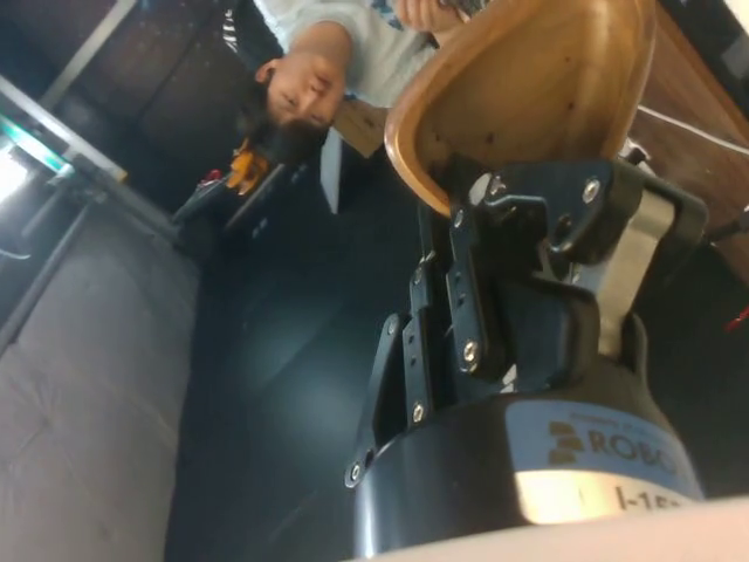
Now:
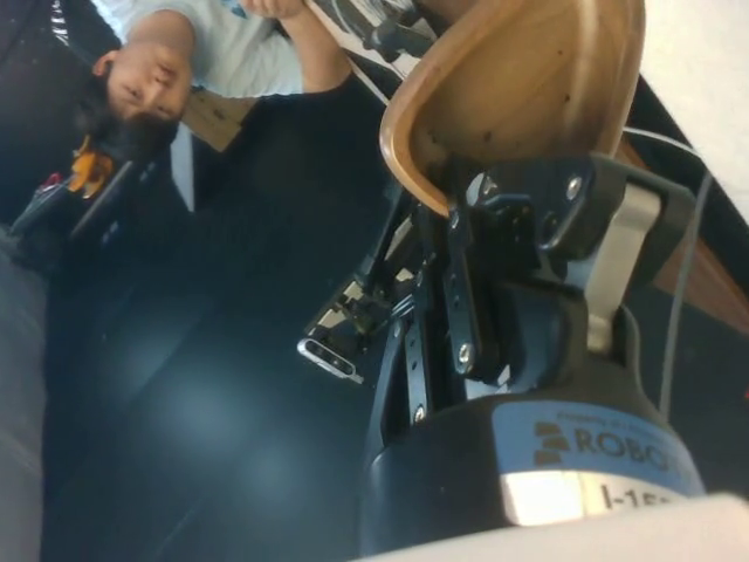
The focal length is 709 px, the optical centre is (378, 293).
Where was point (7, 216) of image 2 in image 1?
[171, 205]
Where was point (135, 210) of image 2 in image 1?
[283, 208]
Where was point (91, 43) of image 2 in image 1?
[257, 52]
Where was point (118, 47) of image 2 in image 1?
[280, 55]
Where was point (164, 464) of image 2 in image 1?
[287, 452]
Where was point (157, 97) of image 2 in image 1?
[311, 105]
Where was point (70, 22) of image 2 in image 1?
[239, 31]
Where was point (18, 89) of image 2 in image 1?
[190, 90]
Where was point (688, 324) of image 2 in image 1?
out of view
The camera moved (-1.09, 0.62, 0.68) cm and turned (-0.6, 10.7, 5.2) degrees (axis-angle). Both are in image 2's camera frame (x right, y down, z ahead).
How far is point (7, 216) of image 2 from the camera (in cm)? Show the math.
In image 1: (171, 205)
Lens distortion: small
With the camera's turn undone = (171, 205) rotated by (0.6, -10.7, -5.2) degrees = (9, 217)
Disparity in x = 9 − 7 = 2 px, too small to triangulate
Depth ≈ 350.9 cm
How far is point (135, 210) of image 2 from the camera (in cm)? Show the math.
In image 1: (283, 208)
Lens distortion: small
With the camera's turn undone = (283, 208) rotated by (0.6, -10.7, -5.2) degrees = (135, 212)
Disparity in y = 212 − 210 = 2 px, too small to triangulate
Depth ≈ 323.1 cm
